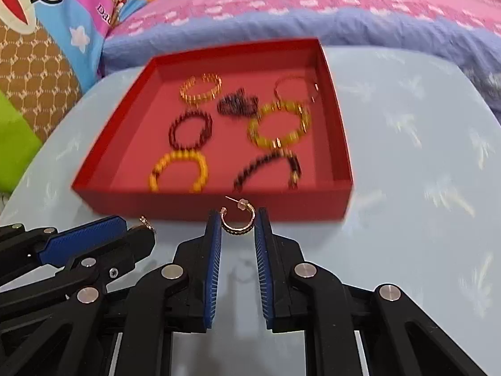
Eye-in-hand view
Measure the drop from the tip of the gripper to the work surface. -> 0.086 m
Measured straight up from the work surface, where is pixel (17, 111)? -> 0.072 m
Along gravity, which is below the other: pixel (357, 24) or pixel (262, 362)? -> pixel (262, 362)
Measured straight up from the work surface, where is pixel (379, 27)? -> 0.019 m
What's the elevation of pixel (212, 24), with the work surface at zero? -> 0.033 m
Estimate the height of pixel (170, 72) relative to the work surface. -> 0.020 m
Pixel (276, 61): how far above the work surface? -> 0.016 m
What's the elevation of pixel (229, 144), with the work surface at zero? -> 0.000 m
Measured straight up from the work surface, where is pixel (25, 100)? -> 0.075 m
